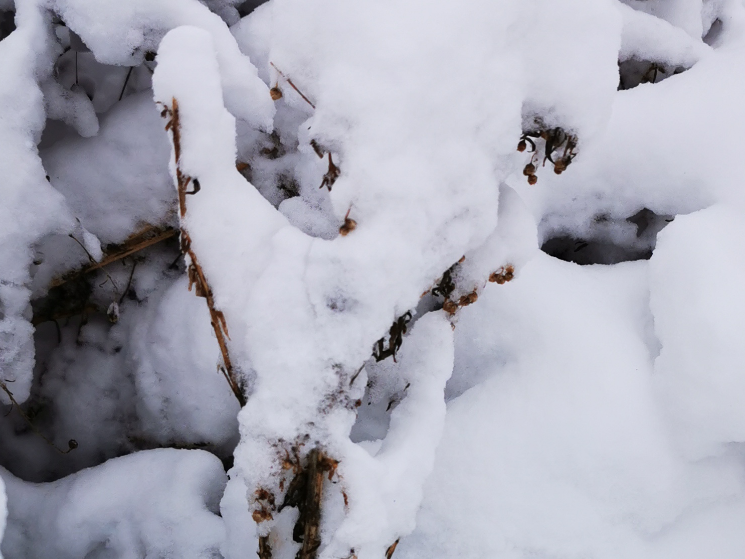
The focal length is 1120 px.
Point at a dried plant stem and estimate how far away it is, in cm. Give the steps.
Pixel: (195, 266)
Endpoints: (173, 97), (239, 405)
Size in pixels = sqrt((239 - 173)^2 + (405 - 97)^2) = 315 px
Real size ≈ 15.1 cm
Depth = focal length * real size / size in pixels = 1120 * 15.1 / 315 = 53.7 cm
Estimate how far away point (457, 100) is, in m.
0.548
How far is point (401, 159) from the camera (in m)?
0.539
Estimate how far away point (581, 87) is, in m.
0.586
